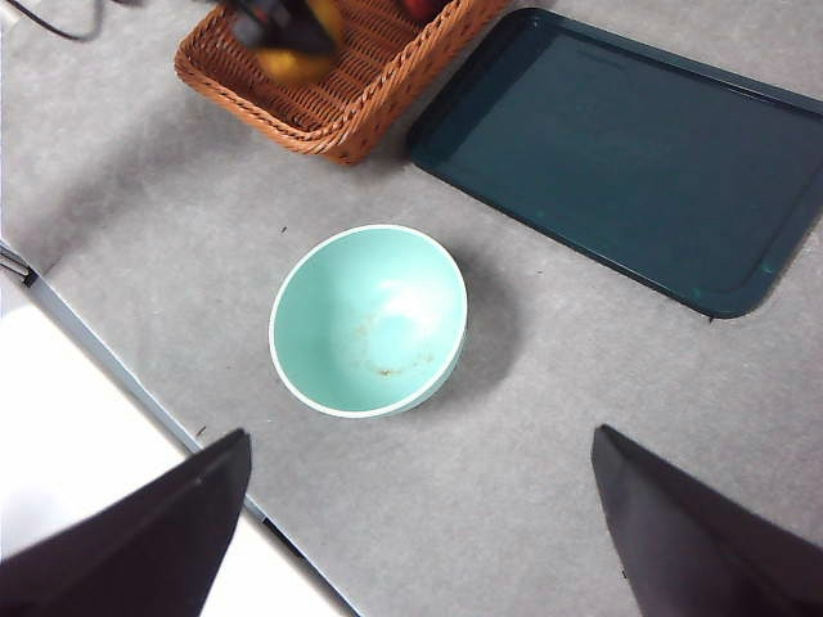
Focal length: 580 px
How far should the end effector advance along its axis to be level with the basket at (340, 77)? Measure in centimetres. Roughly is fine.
41 centimetres
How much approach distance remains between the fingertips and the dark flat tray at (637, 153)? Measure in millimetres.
296 millimetres
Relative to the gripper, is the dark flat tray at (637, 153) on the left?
No
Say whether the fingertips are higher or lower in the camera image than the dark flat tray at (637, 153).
Lower
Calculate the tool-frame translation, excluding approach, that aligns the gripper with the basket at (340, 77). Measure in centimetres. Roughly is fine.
Left: 7 centimetres, up: 7 centimetres
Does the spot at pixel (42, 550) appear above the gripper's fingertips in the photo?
No
